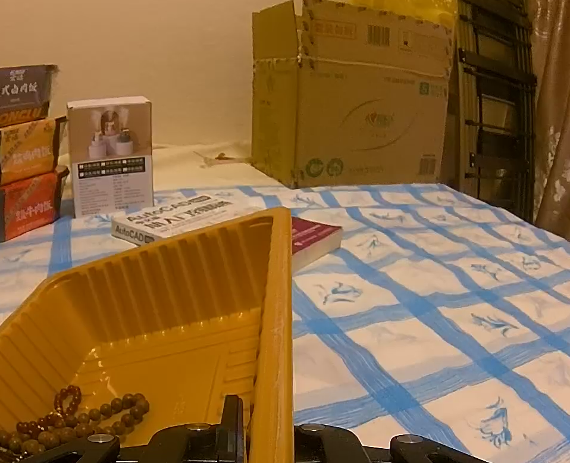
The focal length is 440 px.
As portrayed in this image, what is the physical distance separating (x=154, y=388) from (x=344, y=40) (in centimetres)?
78.6

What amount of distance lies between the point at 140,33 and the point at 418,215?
0.901 metres

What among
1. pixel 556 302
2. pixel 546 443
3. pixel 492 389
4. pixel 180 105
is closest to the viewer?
pixel 546 443

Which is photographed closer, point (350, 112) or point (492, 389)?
point (492, 389)

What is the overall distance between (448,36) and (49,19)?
3.339 feet

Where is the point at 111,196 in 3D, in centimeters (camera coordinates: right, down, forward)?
(-26.9, -6.0, 66.0)

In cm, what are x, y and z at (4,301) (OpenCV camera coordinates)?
(-28.2, 6.2, 38.1)

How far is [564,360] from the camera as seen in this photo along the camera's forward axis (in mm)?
351

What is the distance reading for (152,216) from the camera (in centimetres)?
58.6

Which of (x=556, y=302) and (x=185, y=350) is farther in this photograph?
(x=556, y=302)

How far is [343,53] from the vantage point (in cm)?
83.8

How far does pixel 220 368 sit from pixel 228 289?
0.089 metres

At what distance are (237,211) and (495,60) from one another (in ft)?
4.459

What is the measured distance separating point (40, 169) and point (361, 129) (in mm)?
619

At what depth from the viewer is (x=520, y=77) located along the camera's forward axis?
5.017 feet

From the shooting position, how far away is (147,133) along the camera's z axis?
0.663 meters

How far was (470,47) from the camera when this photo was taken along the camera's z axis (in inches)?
55.32

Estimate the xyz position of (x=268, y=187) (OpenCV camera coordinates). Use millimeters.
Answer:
(-33, -88, 896)

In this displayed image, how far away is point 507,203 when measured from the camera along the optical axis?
1.686 m

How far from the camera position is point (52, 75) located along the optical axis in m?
0.582

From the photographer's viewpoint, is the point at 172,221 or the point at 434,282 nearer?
the point at 434,282

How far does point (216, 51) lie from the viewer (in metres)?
1.228

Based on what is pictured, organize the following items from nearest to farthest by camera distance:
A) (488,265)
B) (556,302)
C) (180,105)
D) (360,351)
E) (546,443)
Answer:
(546,443), (360,351), (556,302), (488,265), (180,105)
